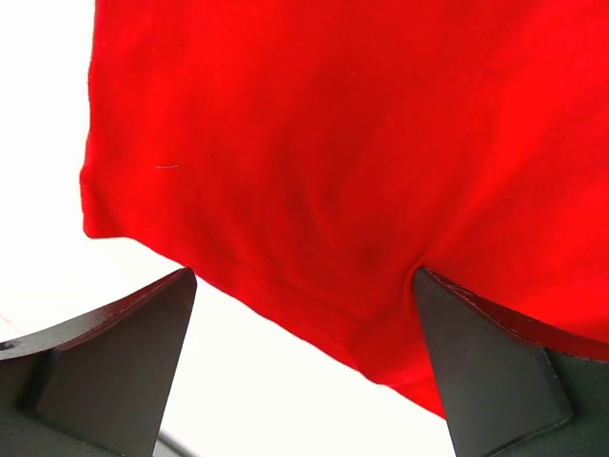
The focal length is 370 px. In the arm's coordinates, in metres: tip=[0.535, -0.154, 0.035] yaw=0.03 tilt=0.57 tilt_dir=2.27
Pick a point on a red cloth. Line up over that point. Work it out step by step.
Red cloth: pixel (311, 149)
Going straight down, the gripper lands at: (311, 265)
Offset right in the picture ~ -0.001 m
Offset up in the picture ~ 0.048 m
Picture right, in the arm's axes = (cos(yaw), sin(yaw)) = (cos(0.03), sin(0.03)) = (1.000, 0.030)
Picture up, in the arm's axes = (-sin(yaw), cos(yaw)) = (-0.030, 1.000)
Move = offset right * picture right + offset up * picture up = -0.001 * (1.000, 0.030) + 0.048 * (-0.030, 1.000) = (-0.002, 0.048) m
Goal = tip + move = (0.535, -0.154) + (-0.002, 0.048) = (0.533, -0.106) m
Length of the move = sqrt((-0.002)**2 + 0.048**2) = 0.048 m
Lined up before the move (within 0.02 m)? 0.048 >= 0.02, so no
